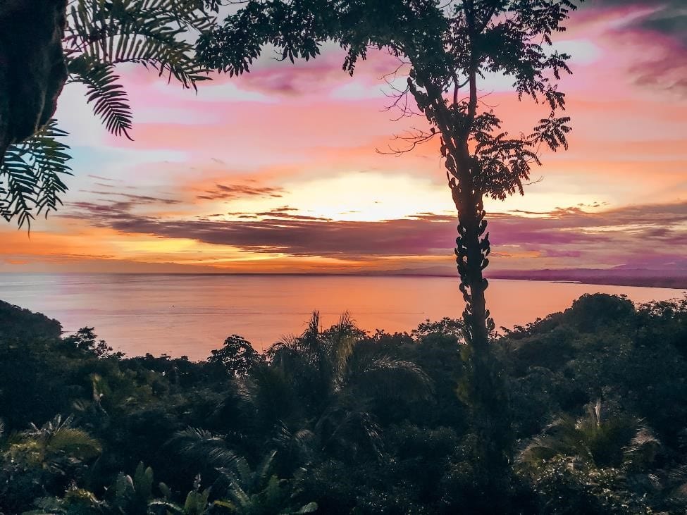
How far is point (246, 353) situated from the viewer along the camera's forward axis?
2878cm

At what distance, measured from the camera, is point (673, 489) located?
9438 millimetres

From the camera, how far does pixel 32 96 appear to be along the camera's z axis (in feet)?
10.5

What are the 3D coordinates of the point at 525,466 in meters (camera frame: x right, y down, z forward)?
(3.83, 4.40, 11.35)

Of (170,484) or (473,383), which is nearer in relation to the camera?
(473,383)

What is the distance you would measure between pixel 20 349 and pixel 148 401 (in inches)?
253

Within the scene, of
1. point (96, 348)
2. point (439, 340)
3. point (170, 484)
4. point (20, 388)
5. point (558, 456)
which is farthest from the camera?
point (96, 348)

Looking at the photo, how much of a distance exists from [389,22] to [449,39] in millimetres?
3201

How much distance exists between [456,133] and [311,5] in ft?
12.6

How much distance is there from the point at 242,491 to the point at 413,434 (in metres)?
4.61

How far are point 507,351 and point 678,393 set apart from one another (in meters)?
9.72

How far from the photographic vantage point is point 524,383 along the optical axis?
60.4 feet

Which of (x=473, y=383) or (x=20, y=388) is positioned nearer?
(x=473, y=383)

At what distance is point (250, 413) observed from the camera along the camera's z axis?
44.8 ft

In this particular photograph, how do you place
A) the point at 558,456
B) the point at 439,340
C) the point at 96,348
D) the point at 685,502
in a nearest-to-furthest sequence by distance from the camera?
the point at 685,502
the point at 558,456
the point at 439,340
the point at 96,348

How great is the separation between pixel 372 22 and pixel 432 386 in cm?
1041

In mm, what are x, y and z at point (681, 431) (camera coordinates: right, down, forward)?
(8256, 4248, 13148)

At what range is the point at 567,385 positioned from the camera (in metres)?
18.3

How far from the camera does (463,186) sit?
11.2 metres

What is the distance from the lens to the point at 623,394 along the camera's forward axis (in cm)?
1655

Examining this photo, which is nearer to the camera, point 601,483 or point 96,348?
point 601,483

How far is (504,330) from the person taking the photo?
3316cm

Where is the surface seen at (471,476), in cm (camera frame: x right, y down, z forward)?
(238, 410, 1007)
